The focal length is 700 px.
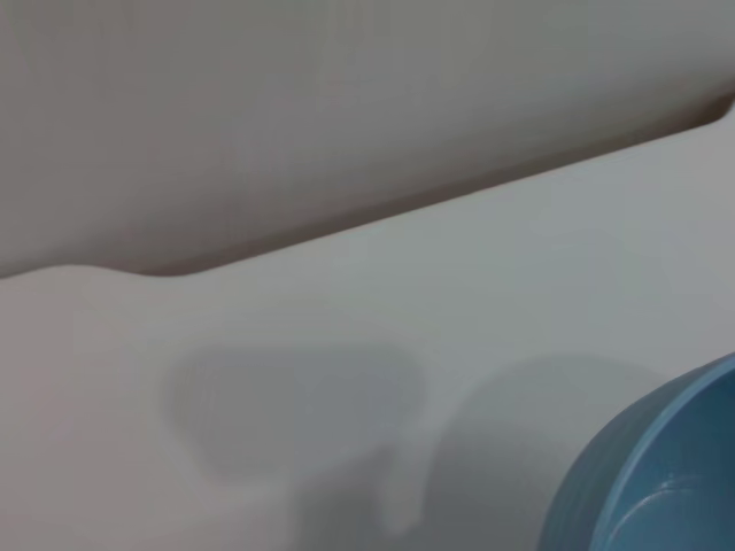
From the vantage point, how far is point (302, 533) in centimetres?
25.2

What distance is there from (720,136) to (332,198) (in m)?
0.212

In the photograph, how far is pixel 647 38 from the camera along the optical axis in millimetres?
358

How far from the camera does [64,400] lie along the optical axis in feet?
0.888

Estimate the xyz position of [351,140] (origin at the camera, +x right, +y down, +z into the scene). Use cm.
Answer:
(-0.4, -6.6, 33.4)

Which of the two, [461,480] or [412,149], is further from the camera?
[412,149]

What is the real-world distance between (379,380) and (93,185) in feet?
0.476

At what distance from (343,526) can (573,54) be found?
0.802 feet

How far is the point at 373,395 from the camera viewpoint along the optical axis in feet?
0.925

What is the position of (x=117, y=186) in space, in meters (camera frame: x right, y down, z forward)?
(-0.104, -0.039, 0.301)

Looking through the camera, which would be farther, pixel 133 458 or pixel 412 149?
pixel 412 149

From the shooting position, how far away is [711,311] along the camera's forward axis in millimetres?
318

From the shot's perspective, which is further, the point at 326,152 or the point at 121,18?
the point at 326,152

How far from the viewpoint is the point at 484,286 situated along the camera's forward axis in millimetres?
315

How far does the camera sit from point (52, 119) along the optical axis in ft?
0.859

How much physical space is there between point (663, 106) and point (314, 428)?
292 mm

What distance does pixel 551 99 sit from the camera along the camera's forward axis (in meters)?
0.368

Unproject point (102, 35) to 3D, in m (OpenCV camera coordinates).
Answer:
(-0.088, -0.083, 0.241)

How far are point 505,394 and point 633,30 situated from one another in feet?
0.640

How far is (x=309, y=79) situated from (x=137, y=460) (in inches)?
6.52

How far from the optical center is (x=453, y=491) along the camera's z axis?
0.868ft
